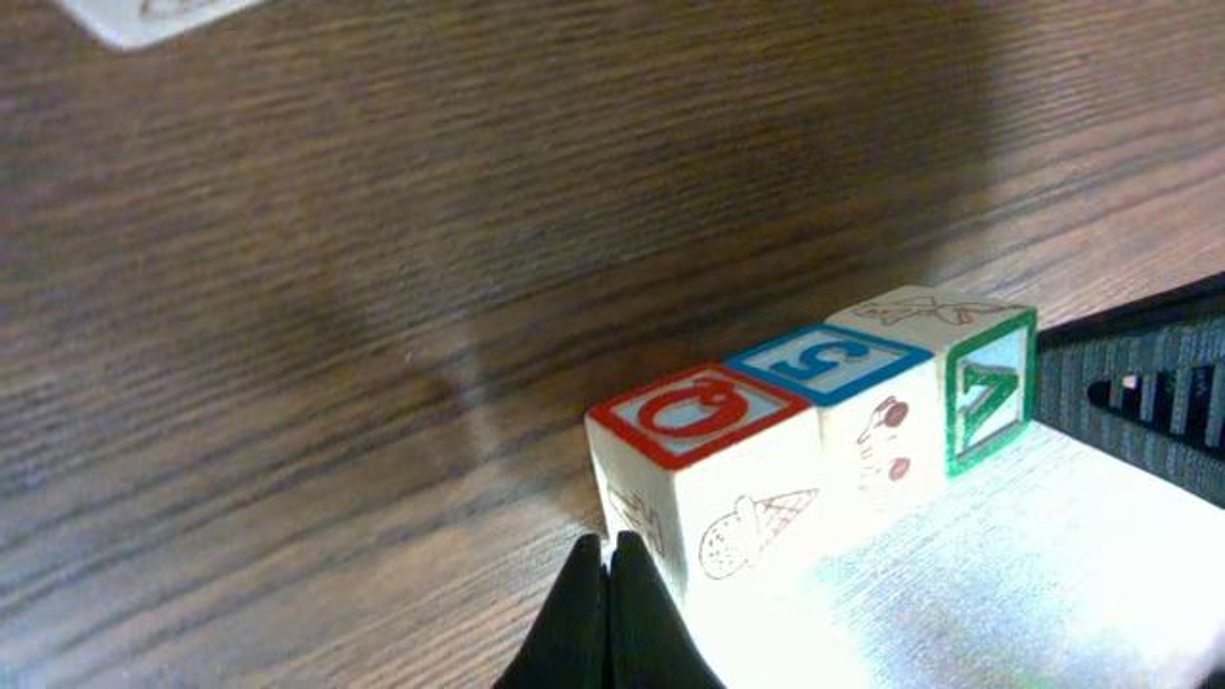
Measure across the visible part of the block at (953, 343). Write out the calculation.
Actual size ≈ 4.0 cm
Endpoints: (908, 285), (1021, 430)
Apparent size = √((1021 - 908)² + (430 - 285)²) = 184 px
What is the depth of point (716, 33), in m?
0.113
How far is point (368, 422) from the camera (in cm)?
9.8
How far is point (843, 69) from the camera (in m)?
0.128
